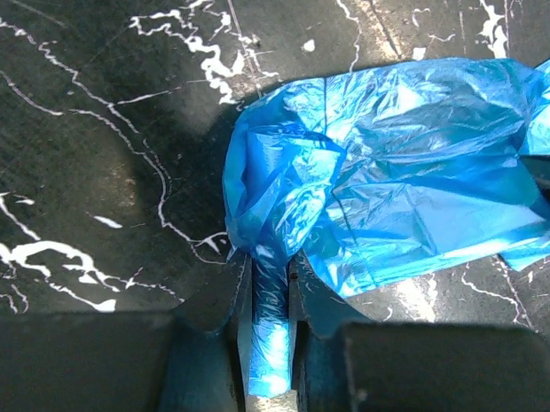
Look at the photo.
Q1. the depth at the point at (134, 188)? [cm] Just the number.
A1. 13

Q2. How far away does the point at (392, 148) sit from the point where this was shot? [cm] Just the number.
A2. 14

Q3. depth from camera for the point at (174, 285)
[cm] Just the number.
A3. 15

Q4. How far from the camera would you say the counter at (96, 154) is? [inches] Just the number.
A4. 5

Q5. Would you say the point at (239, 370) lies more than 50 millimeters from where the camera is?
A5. Yes.

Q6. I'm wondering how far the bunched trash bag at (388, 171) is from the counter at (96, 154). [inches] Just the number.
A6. 4

